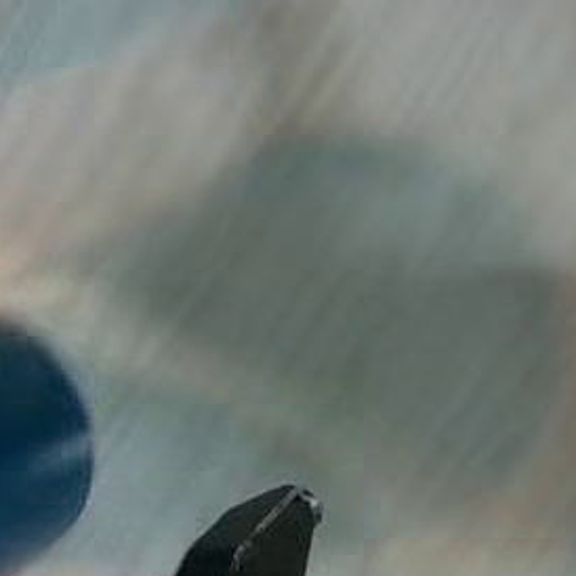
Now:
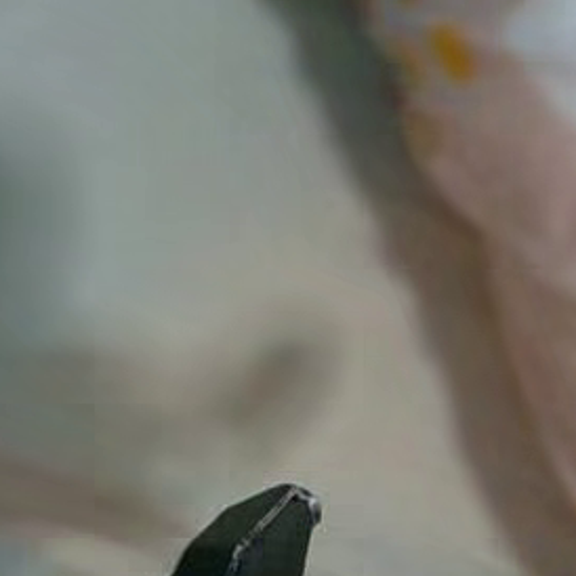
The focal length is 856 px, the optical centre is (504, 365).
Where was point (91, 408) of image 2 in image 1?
out of view
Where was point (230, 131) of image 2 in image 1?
out of view
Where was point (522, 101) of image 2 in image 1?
out of view
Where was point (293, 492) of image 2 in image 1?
on the gripper
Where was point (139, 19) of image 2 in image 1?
out of view
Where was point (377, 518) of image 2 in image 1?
out of view
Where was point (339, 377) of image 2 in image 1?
out of view
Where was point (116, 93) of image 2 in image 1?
out of view
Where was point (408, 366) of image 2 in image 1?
out of view
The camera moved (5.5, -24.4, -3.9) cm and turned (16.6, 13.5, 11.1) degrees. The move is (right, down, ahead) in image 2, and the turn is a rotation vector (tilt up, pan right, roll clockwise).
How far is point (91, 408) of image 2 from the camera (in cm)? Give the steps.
In image 1: out of view, so can't triangulate
Depth ≈ 27.5 cm
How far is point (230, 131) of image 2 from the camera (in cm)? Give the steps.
In image 1: out of view, so can't triangulate
Depth ≈ 29.7 cm
